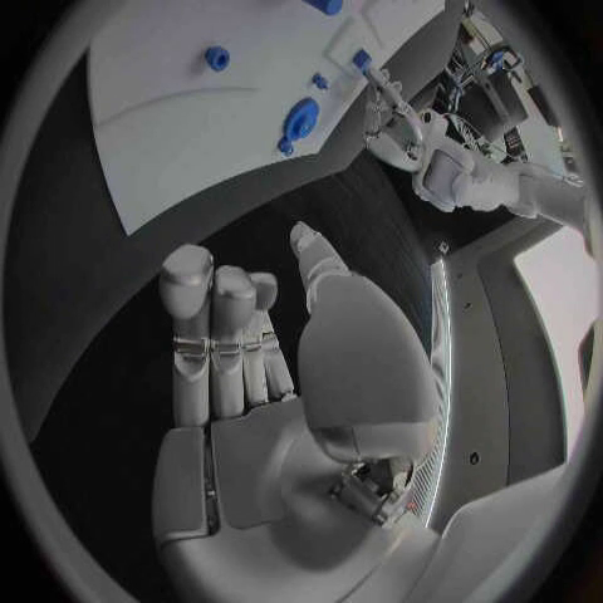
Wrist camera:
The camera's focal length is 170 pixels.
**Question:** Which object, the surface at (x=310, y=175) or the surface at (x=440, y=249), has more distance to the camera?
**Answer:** surface at (x=440, y=249)

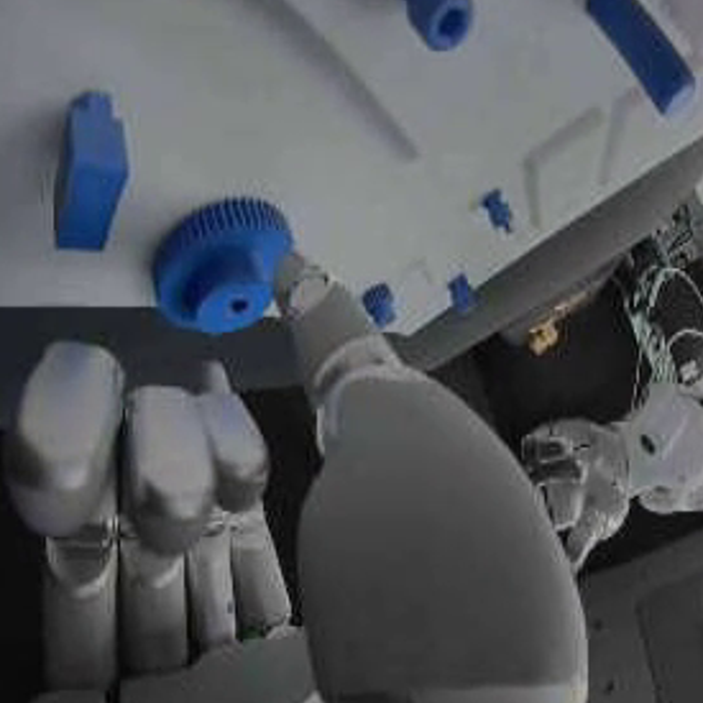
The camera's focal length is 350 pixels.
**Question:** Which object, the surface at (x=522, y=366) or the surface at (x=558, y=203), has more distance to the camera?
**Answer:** surface at (x=522, y=366)

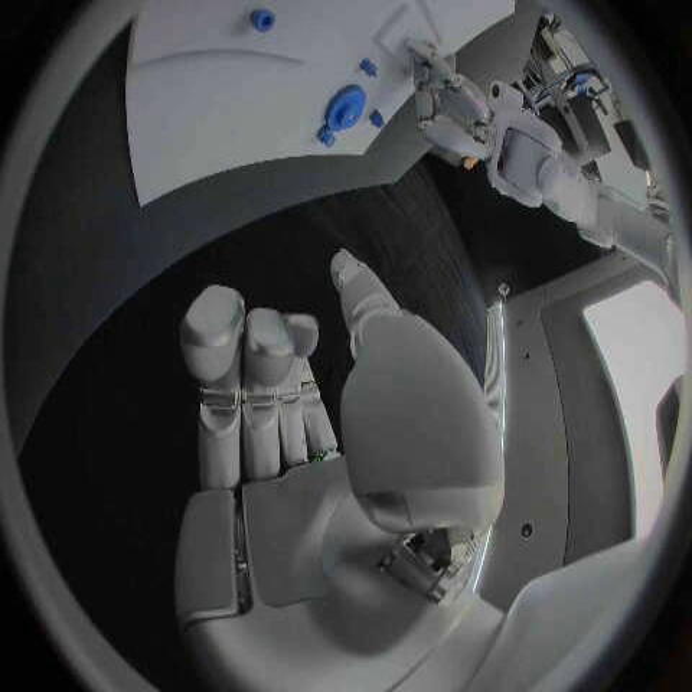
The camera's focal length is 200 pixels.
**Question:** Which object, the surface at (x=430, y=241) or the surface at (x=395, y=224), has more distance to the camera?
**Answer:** surface at (x=430, y=241)

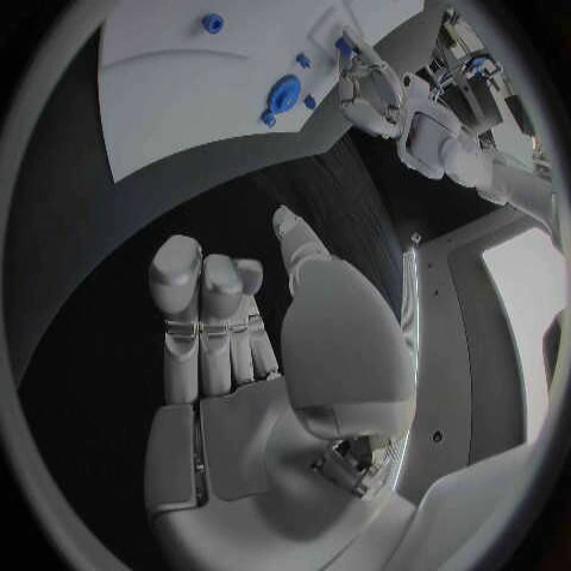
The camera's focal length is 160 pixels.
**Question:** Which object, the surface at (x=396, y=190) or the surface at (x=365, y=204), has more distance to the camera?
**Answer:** surface at (x=396, y=190)

